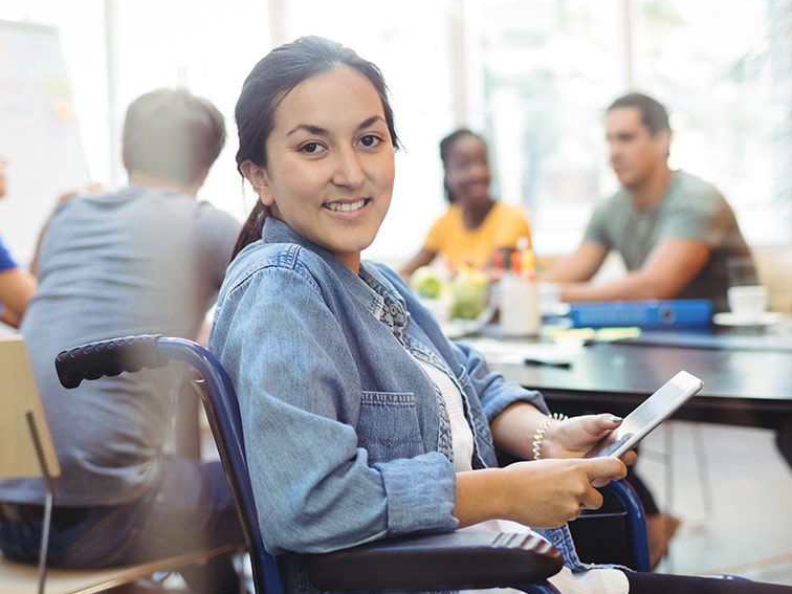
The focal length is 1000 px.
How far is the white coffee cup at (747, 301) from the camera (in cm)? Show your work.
Opposite edges: (728, 301), (767, 301)
Real size ≈ 7.8 cm
Size in the image = 767 − 728 = 39 px
Depth = focal length × real size ÷ size in the image = 1000 × 7.8 ÷ 39 = 200.0 cm
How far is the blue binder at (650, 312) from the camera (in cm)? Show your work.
Opposite edges: (569, 317), (713, 313)
Real size ≈ 28.8 cm
Size in the image = √((713 − 569)² + (317 − 313)²) = 144 px
Depth = focal length × real size ÷ size in the image = 1000 × 28.8 ÷ 144 = 200.0 cm
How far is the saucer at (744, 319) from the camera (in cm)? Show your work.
Opposite edges: (712, 319), (784, 318)
Real size ≈ 14.1 cm
Size in the image = √((784 − 712)² + (319 − 318)²) = 72 px
Depth = focal length × real size ÷ size in the image = 1000 × 14.1 ÷ 72 = 195.8 cm
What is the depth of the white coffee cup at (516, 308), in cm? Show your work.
Opposite edges: (513, 273), (512, 337)
Real size ≈ 12.7 cm
Size in the image = √((513 − 512)² + (337 − 273)²) = 64 px
Depth = focal length × real size ÷ size in the image = 1000 × 12.7 ÷ 64 = 198.4 cm
